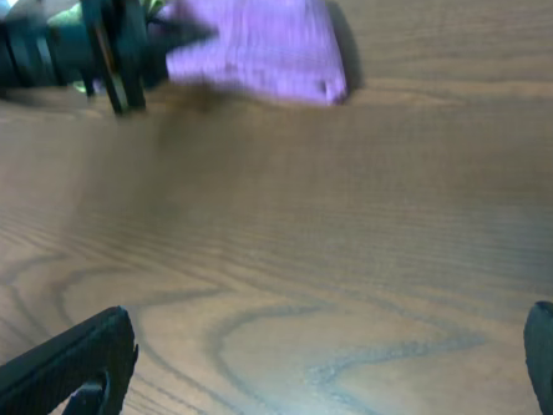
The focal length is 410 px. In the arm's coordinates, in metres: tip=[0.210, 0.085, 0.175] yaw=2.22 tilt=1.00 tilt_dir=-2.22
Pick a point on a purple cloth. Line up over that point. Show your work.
Purple cloth: pixel (268, 55)
Spot straight below the gripper: (438, 389)
Offset right in the picture ~ -0.105 m
Offset up in the picture ~ 0.267 m
Picture right, in the arm's axes = (cos(yaw), sin(yaw)) = (cos(2.22), sin(2.22)) = (-0.605, 0.797)
Picture up, in the arm's axes = (-sin(yaw), cos(yaw)) = (-0.797, -0.605)
Move = offset right * picture right + offset up * picture up = -0.105 * (-0.605, 0.797) + 0.267 * (-0.797, -0.605) = (-0.149, -0.245) m
Goal = tip + move = (0.210, 0.085) + (-0.149, -0.245) = (0.061, -0.160) m
Length of the move = sqrt((-0.149)**2 + (-0.245)**2) = 0.287 m
Lined up to begin with (within 0.02 m)? 0.287 >= 0.02, so no
